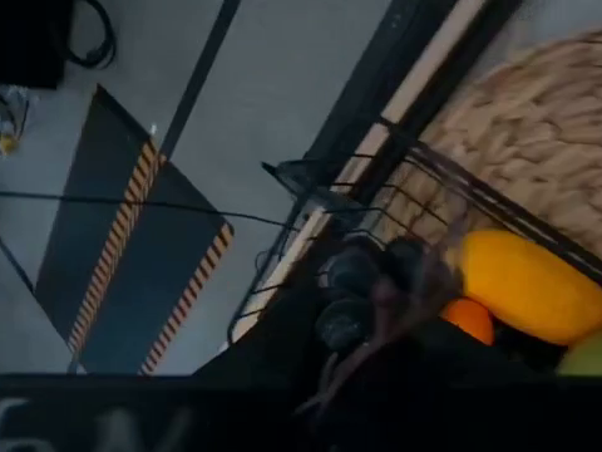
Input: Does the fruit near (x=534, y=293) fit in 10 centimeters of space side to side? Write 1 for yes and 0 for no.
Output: 1
